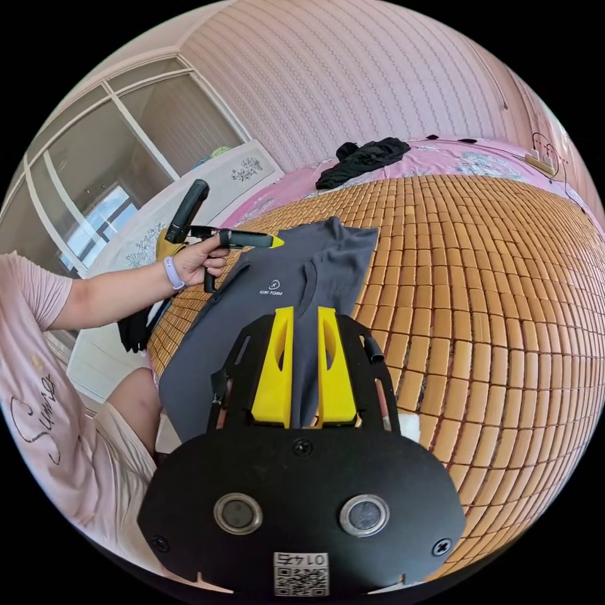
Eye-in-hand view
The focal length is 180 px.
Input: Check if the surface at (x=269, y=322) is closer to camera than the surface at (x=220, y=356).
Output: yes
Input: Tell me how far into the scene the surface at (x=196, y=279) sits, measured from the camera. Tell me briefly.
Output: The surface at (x=196, y=279) has a depth from the camera of 0.272 m.
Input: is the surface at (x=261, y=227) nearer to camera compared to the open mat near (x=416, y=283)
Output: no
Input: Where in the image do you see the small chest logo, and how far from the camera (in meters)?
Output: (x=272, y=288), 0.310 m
